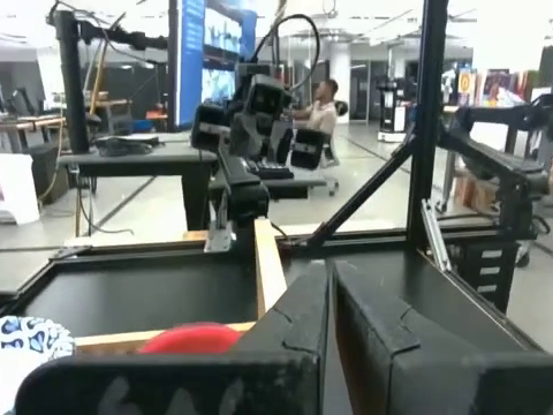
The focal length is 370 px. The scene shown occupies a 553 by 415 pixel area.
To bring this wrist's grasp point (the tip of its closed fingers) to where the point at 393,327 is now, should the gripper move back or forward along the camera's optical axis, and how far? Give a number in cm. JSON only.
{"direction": "back", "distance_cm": 4.4}

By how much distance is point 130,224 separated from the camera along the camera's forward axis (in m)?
3.50

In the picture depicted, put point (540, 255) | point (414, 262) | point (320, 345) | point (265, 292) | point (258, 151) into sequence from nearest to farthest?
point (320, 345) < point (265, 292) < point (258, 151) < point (414, 262) < point (540, 255)

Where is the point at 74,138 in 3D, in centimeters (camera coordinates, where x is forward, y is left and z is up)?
(116.4, 61.4, 20.8)

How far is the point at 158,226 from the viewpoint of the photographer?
3.41 metres

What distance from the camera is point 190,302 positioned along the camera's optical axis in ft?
1.98

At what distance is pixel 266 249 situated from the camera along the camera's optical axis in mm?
384

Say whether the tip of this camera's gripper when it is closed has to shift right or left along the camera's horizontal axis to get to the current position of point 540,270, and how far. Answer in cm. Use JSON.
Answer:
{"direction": "right", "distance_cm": 188.3}

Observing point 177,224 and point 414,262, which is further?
point 177,224

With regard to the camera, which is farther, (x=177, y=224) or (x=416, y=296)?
(x=177, y=224)

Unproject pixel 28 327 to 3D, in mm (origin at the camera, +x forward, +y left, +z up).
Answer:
(427, 277, -135)

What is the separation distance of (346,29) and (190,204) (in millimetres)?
3851

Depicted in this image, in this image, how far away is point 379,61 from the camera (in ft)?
14.87

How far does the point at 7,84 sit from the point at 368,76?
434.9 cm

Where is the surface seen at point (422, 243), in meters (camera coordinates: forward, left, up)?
(0.784, -0.313, -0.078)

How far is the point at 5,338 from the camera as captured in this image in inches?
16.67

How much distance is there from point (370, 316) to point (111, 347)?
0.49 m

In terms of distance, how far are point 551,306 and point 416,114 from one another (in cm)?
210.0

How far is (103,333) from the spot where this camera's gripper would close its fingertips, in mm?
525

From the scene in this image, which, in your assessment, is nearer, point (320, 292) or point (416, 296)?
point (320, 292)

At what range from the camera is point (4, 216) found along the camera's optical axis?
3.76 m

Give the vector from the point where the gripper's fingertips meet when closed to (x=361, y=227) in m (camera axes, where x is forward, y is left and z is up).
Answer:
(0.788, -0.190, -0.029)

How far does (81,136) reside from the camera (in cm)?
116.9

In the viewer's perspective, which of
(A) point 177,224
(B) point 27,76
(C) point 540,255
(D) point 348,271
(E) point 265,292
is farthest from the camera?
(B) point 27,76

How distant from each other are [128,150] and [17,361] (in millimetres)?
858

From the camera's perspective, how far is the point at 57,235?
11.185ft

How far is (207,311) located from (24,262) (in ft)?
9.70
